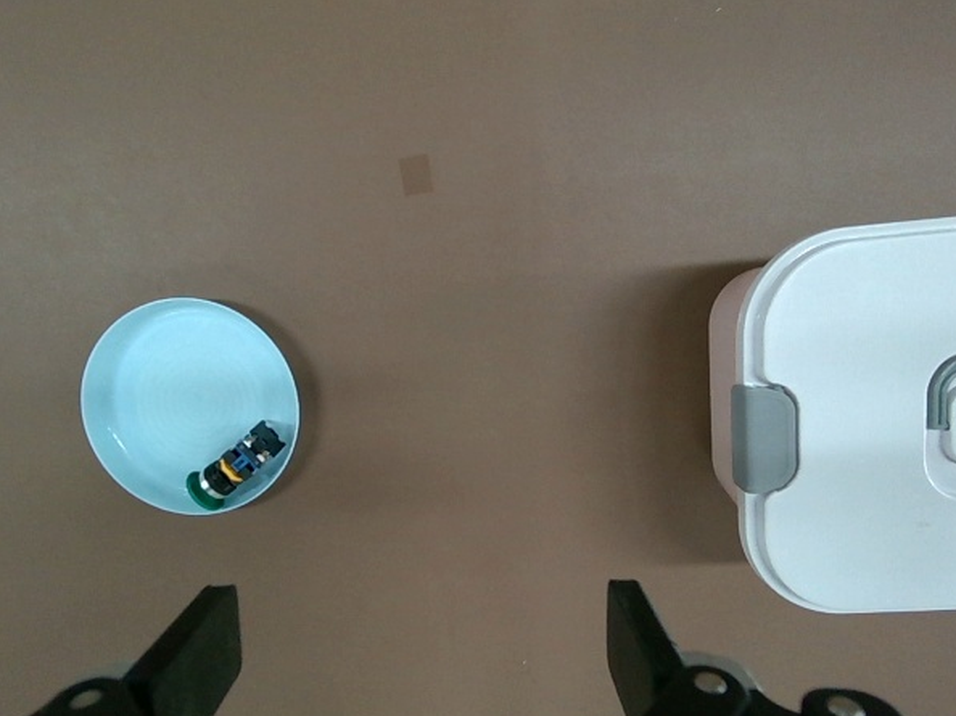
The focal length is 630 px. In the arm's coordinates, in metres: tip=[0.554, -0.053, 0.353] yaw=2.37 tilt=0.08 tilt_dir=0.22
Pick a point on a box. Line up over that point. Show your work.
Box: at (865, 415)
Going straight down, the gripper lands at: (473, 366)
Error right in the image ≈ 0.232 m
Error up in the image ≈ -0.006 m
Image right, in the arm's axes = (cos(yaw), sin(yaw)) = (cos(2.37), sin(2.37)) = (-0.717, 0.697)
Image up, in the arm's axes = (-sin(yaw), cos(yaw)) = (-0.697, -0.717)
Move = error right × image right + error up × image up = 0.232 × (-0.717, 0.697) + (-0.006) × (-0.697, -0.717) = (-0.162, 0.166) m
Target = tip + move = (0.554, -0.053) + (-0.162, 0.166) = (0.392, 0.113) m
Distance to move = √((-0.162)² + 0.166²) = 0.232 m
Lined up before the move (within 0.02 m)? 0.232 ≥ 0.02, so no
